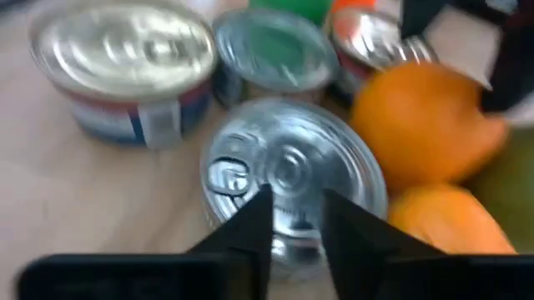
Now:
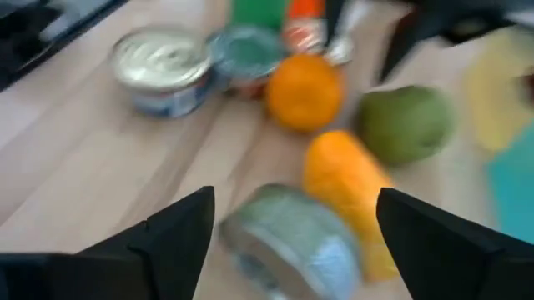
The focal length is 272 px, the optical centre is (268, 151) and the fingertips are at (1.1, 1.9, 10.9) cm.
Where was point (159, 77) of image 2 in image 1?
[125, 76]
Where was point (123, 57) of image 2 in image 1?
[55, 44]
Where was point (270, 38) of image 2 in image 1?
[313, 30]
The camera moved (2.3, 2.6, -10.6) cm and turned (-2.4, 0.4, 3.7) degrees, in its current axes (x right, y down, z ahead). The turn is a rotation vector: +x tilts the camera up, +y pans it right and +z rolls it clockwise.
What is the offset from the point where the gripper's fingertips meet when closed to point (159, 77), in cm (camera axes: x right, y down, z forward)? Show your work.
In image 1: (125, 76)
Lens distortion: small
Corrected for the turn = (125, 76) rotated by (2.4, -0.4, -3.7) degrees = (116, 73)
Parallax in x = 116 - 159 = -43 px
Pixels from centre = 116 - 268 = -152 px
Depth = (focal length × move right - pixels from centre × move ahead) / parallax = (272 × 2.3 - (-152) × (-10.6)) / (-43) = (625.6 - 1611.2) / (-43) = -985.6 / (-43) = 22.9 cm
Right of the camera = (x - centre x) × depth / focal length = (159 - 268) × 22.9 / 272 = -9.2 cm
Down from the camera = (y - centre y) × depth / focal length = (77 - 151) × 22.9 / 272 = -6.2 cm
From the fingertips = (right, down, depth) - fingertips = (-9.2, -6.2, 22.9) - (1.1, 1.9, 10.9) = (-10.3, -8.1, 12.0) cm
Between the fingers? no
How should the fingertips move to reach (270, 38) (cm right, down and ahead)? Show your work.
In image 1: (313, 30)
Lens distortion: small
Corrected for the turn = (313, 30) rotated by (2.4, -0.4, -3.7) degrees = (304, 14)
Parallax in x = 304 - 270 = 34 px
Pixels from centre = 304 - 268 = 36 px
Depth = (focal length × move right - pixels from centre × move ahead) / parallax = (272 × 2.3 - 36 × (-10.6)) / 34 = (625.6 - (-381.6)) / 34 = 1007.2 / 34 = 29.6 cm
Right of the camera = (x - centre x) × depth / focal length = (270 - 268) × 29.6 / 272 = 0.2 cm
Down from the camera = (y - centre y) × depth / focal length = (38 - 151) × 29.6 / 272 = -12.3 cm
From the fingertips = (right, down, depth) - fingertips = (0.2, -12.3, 29.6) - (1.1, 1.9, 10.9) = (-0.9, -14.2, 18.7) cm
Between the fingers? no
